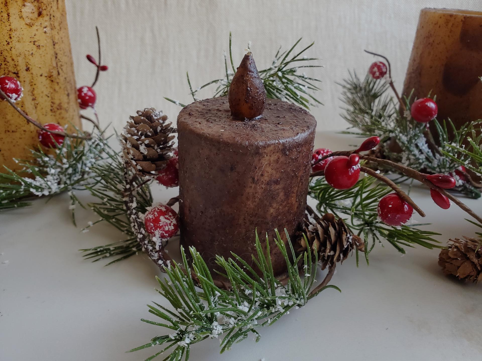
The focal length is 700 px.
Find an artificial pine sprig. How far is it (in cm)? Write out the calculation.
Location: (273, 78)
Edge pixels: (166, 98), (319, 80)
Apparent size = √((319 - 166)² + (98 - 80)²) = 154 px
Real size ≈ 6.5 cm
Depth = focal length × real size / apparent size = 700 × 6.5 / 154 = 29.5 cm
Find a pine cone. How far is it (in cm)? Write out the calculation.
Location: (148, 141)
Edge pixels: (148, 108), (148, 175)
Apparent size = 175 - 108 = 67 px
Real size ≈ 2.6 cm
Depth = focal length × real size / apparent size = 700 × 2.6 / 67 = 27.2 cm
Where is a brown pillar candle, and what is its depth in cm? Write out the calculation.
Location: (243, 170)
Edge pixels: (214, 268), (248, 54)
Apparent size = √((248 - 214)² + (268 - 54)²) = 217 px
Real size ≈ 7.5 cm
Depth = focal length × real size / apparent size = 700 × 7.5 / 217 = 24.2 cm
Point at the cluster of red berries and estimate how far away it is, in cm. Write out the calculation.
Location: (389, 202)
Edge pixels: (313, 159), (448, 207)
Apparent size = √((448 - 313)² + (207 - 159)²) = 143 px
Real size ≈ 5.0 cm
Depth = focal length × real size / apparent size = 700 × 5.0 / 143 = 24.5 cm
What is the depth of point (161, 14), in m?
0.439
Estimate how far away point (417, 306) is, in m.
0.252
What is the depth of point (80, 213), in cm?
30.4
